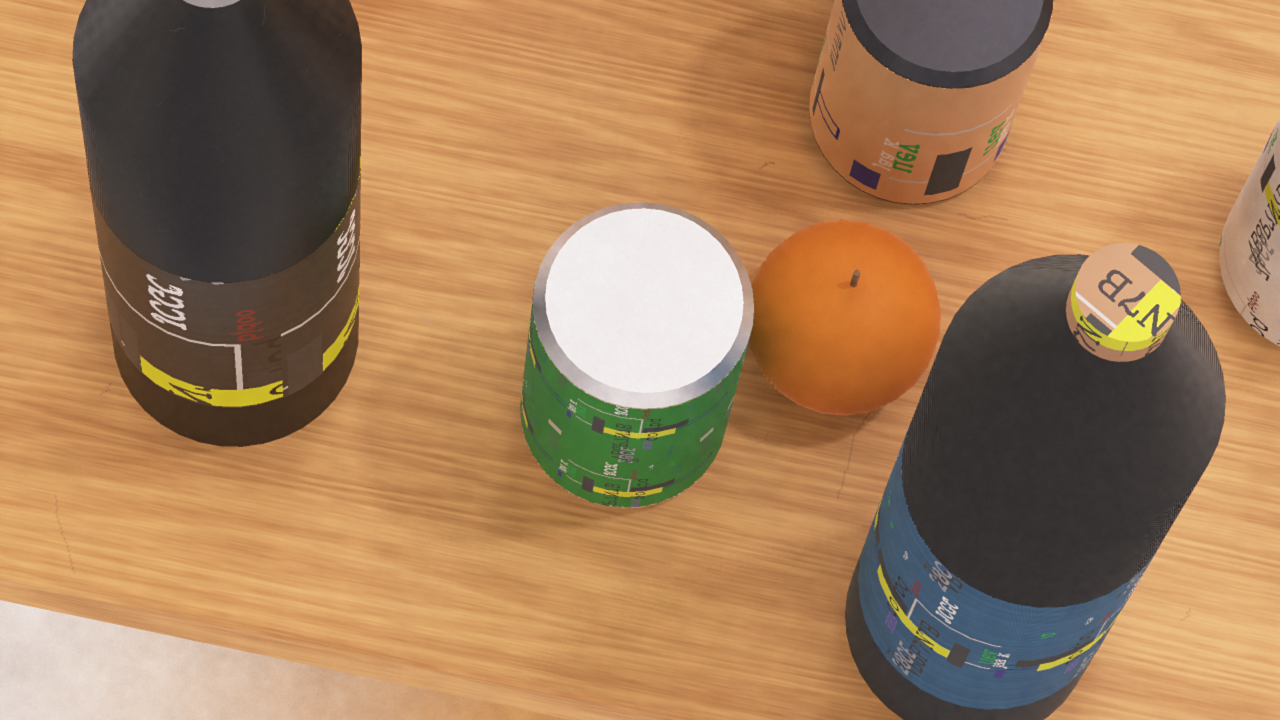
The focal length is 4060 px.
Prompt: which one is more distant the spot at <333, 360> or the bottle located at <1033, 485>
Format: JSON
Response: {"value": "spot at <333, 360>"}

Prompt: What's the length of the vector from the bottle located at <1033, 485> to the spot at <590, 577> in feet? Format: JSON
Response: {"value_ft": 0.9}

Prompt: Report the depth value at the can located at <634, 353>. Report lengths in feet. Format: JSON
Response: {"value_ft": 4.4}

